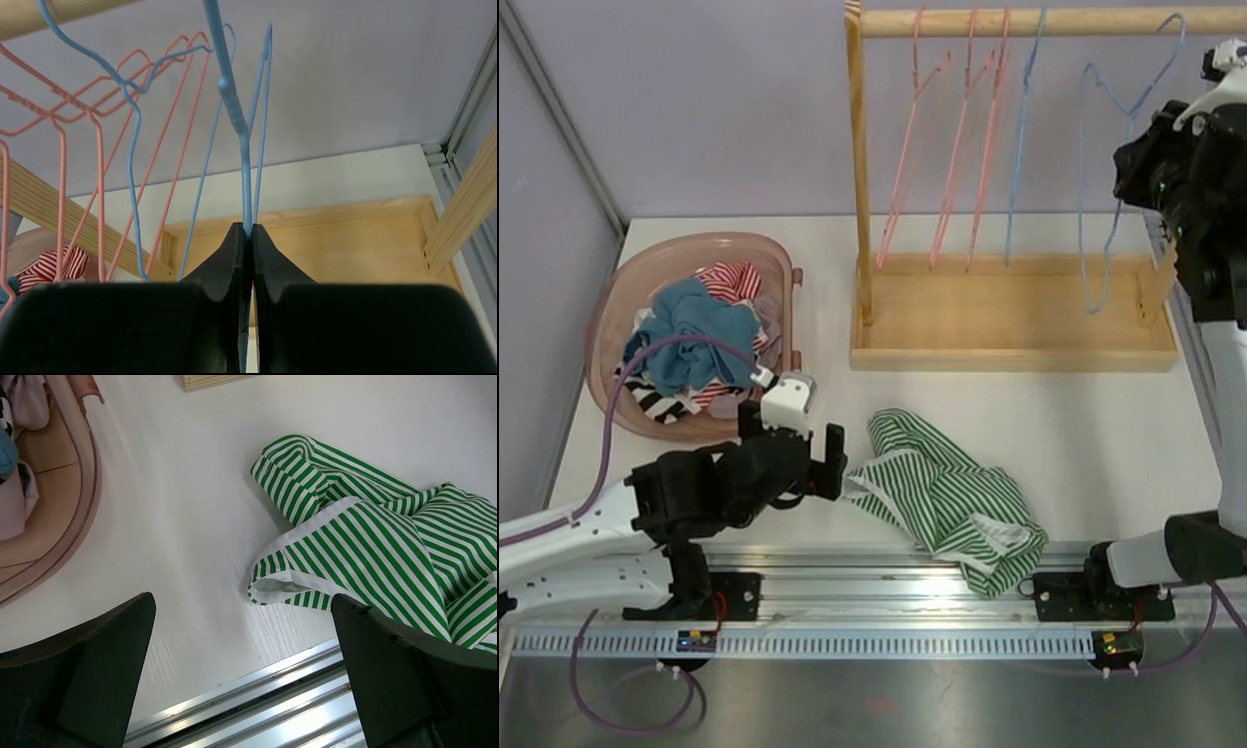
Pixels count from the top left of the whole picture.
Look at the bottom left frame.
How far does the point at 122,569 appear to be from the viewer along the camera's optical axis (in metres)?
0.306

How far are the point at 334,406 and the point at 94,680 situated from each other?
380mm

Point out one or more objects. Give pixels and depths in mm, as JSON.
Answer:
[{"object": "aluminium rail", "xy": [256, 701], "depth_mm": 309}]

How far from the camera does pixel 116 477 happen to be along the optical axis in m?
0.317

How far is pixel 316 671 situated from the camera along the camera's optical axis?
320 mm

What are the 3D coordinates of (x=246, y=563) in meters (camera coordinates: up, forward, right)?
(0.000, 0.323, -0.004)

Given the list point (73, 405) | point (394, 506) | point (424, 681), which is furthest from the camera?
point (394, 506)

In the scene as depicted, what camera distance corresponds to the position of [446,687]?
6.8cm

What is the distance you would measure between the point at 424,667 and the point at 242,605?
247mm

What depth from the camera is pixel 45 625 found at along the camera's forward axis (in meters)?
0.291

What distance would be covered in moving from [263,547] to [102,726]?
0.248 metres

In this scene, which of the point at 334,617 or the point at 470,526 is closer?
the point at 334,617

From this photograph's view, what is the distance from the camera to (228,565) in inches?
12.61

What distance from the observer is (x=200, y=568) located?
316mm

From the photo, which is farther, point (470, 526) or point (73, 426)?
point (470, 526)

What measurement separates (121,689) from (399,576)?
0.234 metres

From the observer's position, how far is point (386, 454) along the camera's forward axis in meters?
0.359

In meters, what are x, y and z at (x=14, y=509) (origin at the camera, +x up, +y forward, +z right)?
(0.047, 0.260, -0.204)
